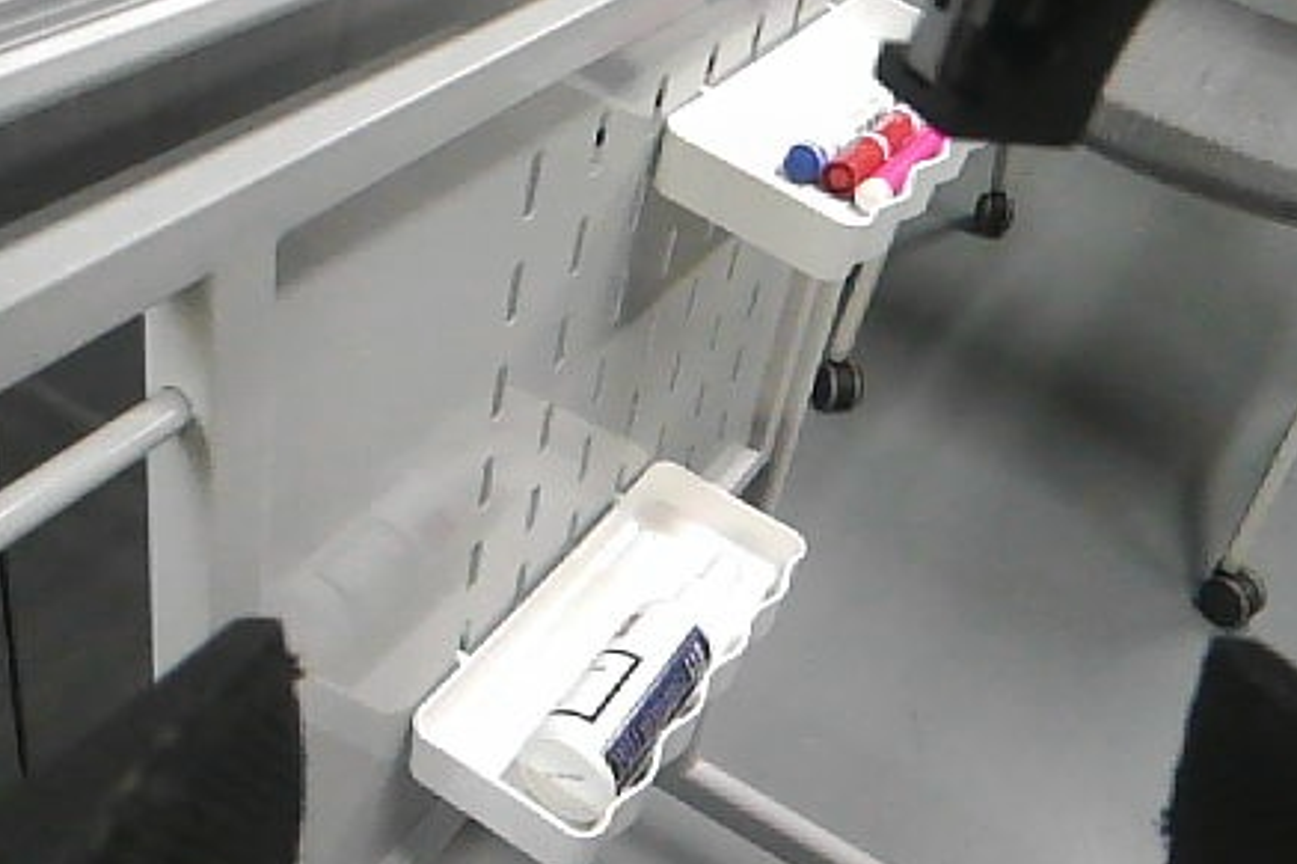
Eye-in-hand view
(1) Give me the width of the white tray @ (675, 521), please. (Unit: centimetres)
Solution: about 8.9cm
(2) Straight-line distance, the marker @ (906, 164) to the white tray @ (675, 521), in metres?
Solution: about 0.220m
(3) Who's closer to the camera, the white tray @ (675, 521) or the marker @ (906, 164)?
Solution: the marker
